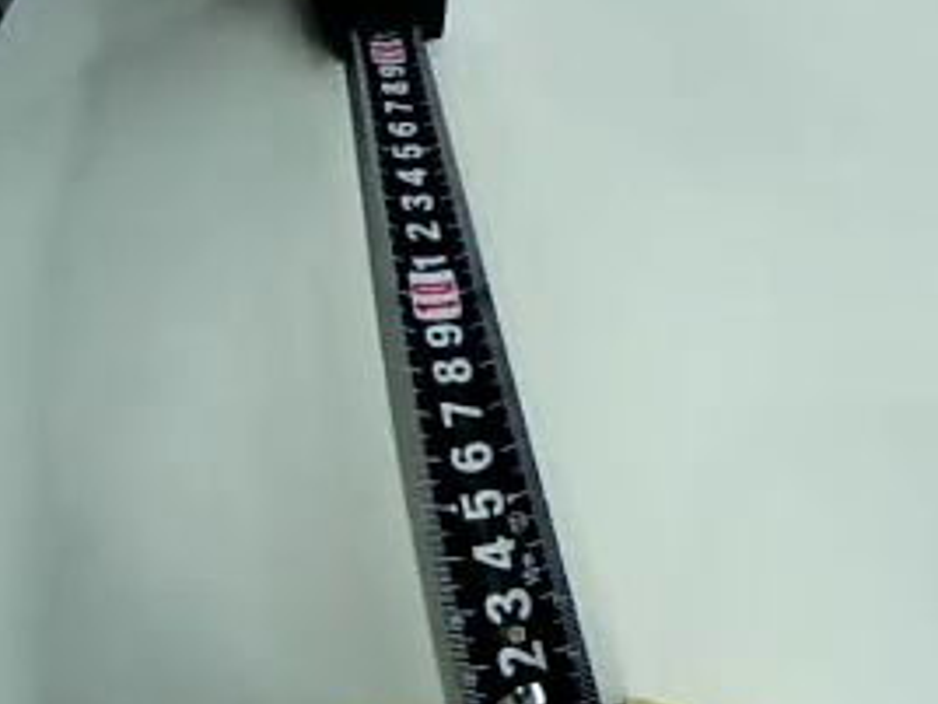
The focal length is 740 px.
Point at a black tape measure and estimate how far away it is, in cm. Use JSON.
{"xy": [502, 604], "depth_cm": 12.5}
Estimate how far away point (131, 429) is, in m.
0.163
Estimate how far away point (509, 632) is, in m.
0.122
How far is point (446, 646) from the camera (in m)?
0.134
